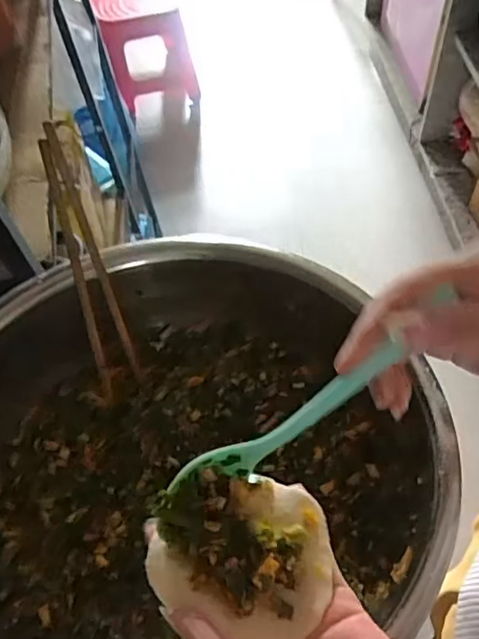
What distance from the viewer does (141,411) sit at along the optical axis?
447 millimetres

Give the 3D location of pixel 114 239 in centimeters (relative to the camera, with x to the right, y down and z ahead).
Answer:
(-22.3, -12.4, 114.5)

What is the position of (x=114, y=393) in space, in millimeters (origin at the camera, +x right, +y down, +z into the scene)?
(-98, 68, 469)

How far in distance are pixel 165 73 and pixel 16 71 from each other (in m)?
1.358

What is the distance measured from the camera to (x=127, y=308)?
47.8 centimetres

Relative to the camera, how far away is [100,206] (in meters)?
1.121

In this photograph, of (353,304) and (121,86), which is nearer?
(353,304)

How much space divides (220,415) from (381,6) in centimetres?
199.0

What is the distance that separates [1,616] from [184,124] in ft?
6.393

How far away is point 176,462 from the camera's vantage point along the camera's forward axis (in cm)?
42.2

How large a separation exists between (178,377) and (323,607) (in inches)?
10.39

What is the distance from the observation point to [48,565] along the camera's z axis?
38.7cm

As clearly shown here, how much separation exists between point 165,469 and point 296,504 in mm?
187

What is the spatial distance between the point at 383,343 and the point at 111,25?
186.4cm

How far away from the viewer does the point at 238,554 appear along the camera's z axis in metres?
0.249

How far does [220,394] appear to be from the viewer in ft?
1.522

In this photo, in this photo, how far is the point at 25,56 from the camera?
81.4cm

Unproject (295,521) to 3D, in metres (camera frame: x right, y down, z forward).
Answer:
(0.027, 0.101, 0.257)

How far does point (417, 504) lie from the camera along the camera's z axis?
38.5cm
